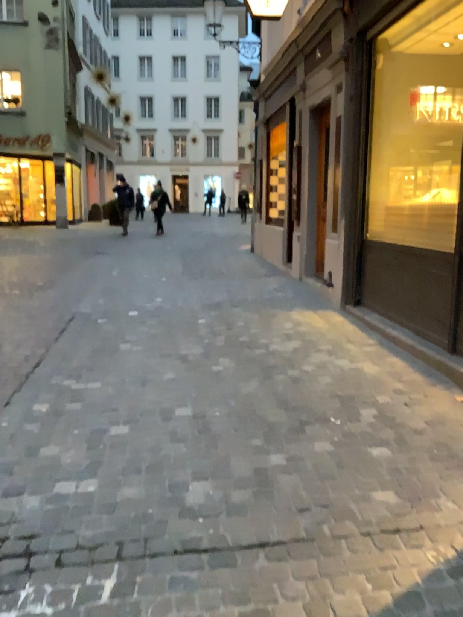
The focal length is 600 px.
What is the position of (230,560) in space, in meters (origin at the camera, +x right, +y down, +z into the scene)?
(0.00, 0.86, 2.09)

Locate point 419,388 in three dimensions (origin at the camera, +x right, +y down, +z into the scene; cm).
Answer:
(120, 51, 385)

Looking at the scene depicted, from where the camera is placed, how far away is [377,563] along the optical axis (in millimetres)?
2050

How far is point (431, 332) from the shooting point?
4559mm

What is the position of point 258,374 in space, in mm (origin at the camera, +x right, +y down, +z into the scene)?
(191, 461, 4218)

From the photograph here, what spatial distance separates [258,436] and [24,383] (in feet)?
5.99

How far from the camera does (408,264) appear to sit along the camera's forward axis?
194 inches

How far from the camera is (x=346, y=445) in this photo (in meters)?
3.01

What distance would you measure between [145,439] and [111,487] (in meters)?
0.52

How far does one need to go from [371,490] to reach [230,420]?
3.44 ft

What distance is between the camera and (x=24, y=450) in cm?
307

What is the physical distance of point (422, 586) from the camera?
1.93 m

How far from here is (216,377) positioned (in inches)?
164

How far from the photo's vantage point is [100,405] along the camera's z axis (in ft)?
12.0

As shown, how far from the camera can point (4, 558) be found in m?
2.16

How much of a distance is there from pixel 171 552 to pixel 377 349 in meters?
3.11

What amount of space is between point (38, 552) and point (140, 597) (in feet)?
1.60

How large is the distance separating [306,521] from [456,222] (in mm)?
2864
